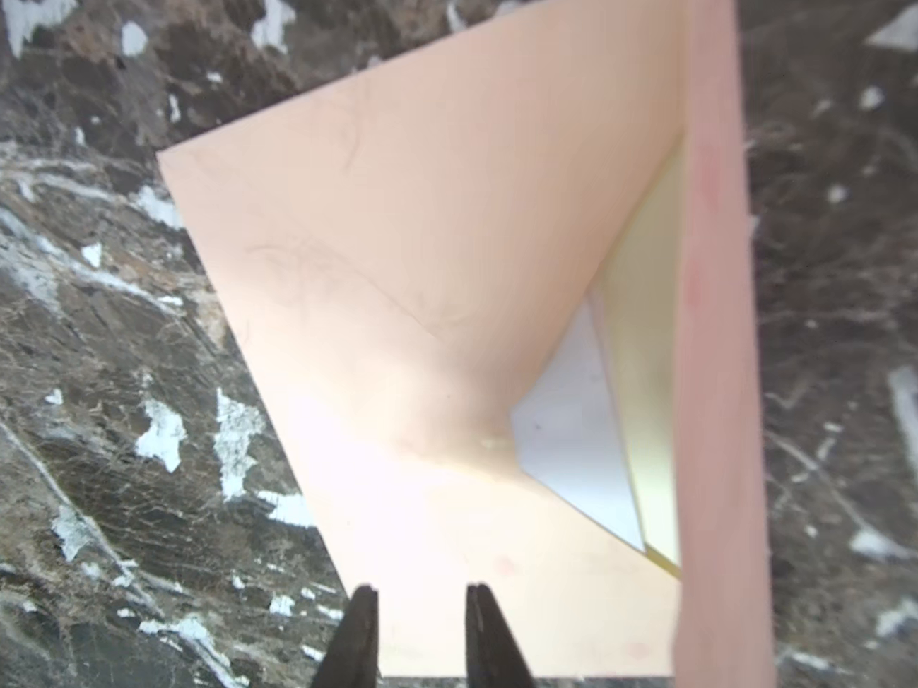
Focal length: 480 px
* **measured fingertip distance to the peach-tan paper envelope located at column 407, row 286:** 5 cm.
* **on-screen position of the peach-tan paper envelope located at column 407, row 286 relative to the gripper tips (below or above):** Above.
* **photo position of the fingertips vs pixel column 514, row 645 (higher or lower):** Higher.
